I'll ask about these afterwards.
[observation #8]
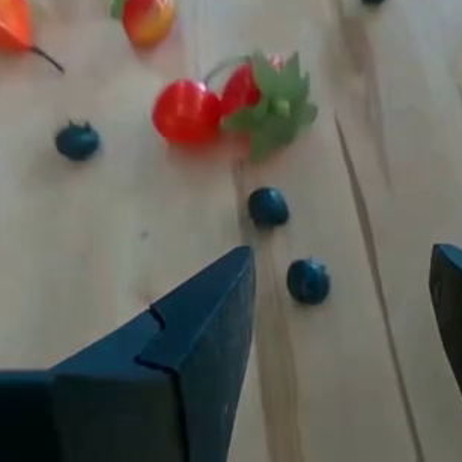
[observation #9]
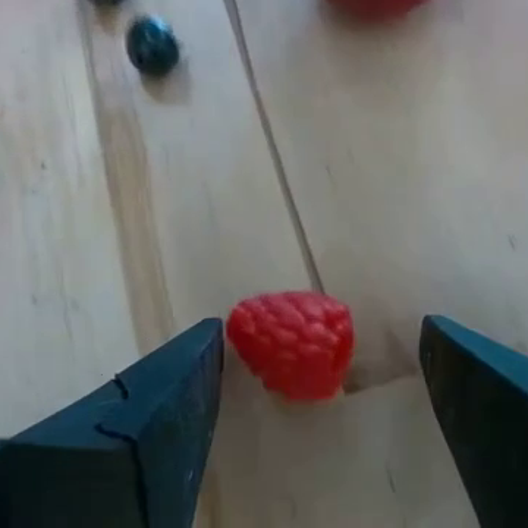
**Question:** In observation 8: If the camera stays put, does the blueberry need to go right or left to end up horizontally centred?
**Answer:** Left

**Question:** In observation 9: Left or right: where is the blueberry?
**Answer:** Left

